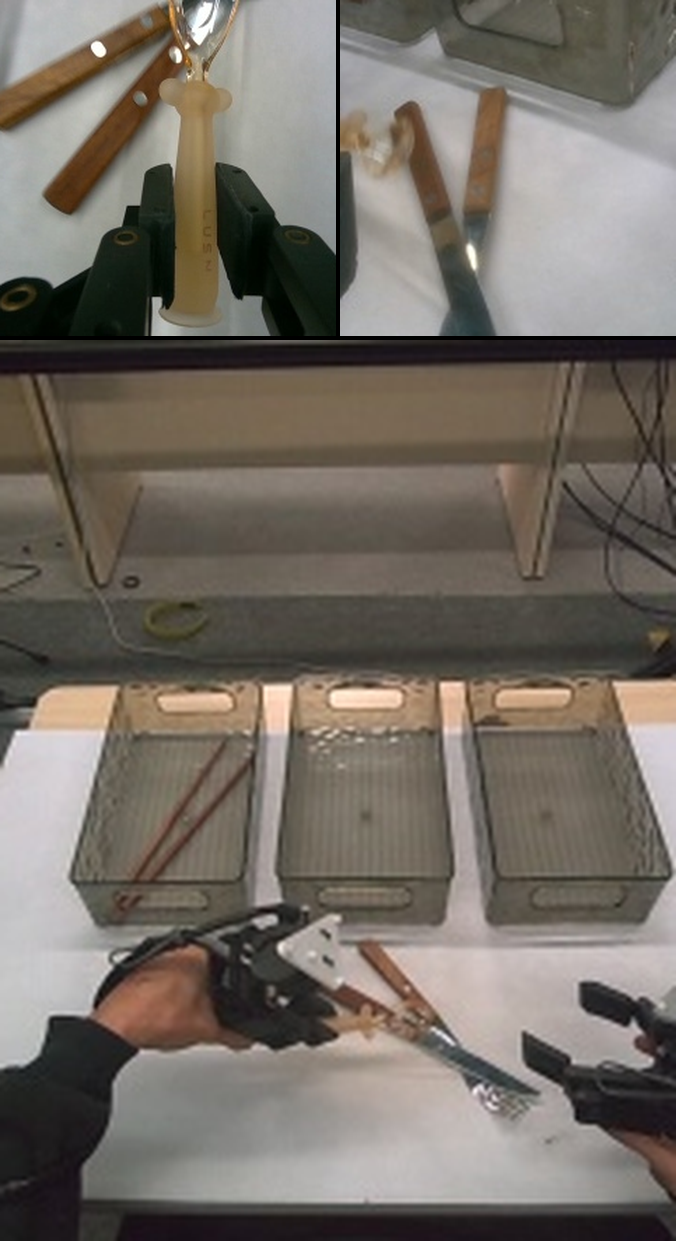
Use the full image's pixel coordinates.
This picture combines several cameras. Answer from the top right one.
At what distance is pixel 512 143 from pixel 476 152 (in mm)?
26

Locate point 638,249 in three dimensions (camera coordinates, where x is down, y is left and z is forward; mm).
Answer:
(33, -54, 208)

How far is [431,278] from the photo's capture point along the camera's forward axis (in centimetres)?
21.5

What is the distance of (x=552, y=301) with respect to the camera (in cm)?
19.8

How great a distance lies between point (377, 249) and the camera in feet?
0.761

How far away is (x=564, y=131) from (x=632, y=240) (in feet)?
0.258

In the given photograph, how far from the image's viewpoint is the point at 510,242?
0.727ft

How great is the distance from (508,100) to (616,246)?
124 mm

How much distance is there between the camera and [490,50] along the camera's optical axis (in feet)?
1.014

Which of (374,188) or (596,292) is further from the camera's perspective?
(374,188)

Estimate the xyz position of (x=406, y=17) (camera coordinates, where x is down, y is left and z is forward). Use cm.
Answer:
(-11.3, 7.6, 35.8)

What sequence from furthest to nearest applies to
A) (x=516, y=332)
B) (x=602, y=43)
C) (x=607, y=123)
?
(x=607, y=123) > (x=602, y=43) > (x=516, y=332)

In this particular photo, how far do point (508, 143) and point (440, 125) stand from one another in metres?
0.048

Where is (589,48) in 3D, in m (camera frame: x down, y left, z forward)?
(-0.062, -0.041, 0.254)

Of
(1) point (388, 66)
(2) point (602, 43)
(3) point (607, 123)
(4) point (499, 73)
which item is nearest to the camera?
(2) point (602, 43)

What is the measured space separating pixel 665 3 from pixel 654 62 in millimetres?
32

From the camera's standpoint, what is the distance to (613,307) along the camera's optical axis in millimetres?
191

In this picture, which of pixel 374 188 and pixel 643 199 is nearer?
pixel 643 199

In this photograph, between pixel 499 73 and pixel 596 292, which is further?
pixel 499 73

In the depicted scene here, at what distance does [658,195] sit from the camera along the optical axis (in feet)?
0.742

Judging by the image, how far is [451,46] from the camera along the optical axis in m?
0.335

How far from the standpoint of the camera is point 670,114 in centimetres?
26.3

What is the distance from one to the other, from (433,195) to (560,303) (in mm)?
80
